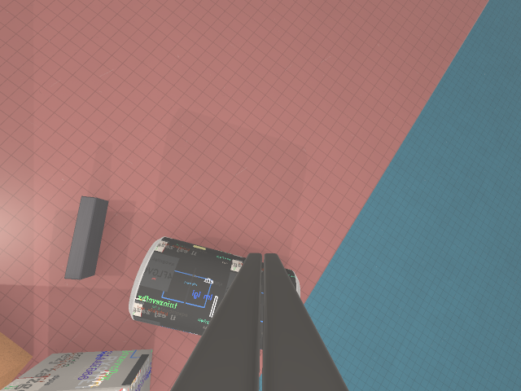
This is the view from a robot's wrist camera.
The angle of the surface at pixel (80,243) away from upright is 90 degrees.
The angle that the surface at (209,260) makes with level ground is 52 degrees.
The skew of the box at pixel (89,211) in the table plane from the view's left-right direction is 85 degrees.
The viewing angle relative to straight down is 12 degrees.
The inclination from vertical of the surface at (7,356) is 0 degrees.
